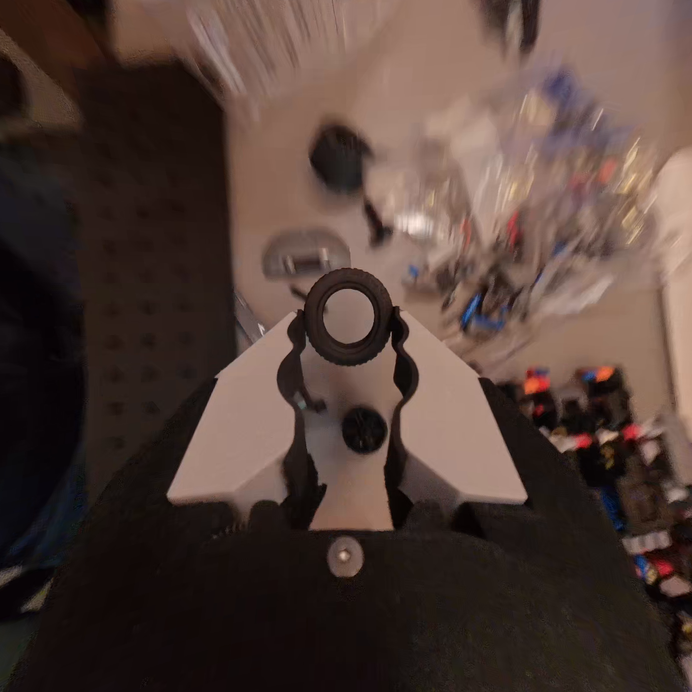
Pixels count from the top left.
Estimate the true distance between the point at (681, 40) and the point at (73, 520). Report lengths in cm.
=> About 70.5 cm apart.
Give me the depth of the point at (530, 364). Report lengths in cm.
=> The point at (530, 364) sits about 23.4 cm away.
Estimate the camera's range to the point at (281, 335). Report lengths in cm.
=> I'd say 11.1 cm.
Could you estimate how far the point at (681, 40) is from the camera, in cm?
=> Somewhere near 24.8 cm.
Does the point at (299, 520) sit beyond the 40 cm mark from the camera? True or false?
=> False
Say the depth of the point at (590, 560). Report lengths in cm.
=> Its depth is about 5.3 cm.
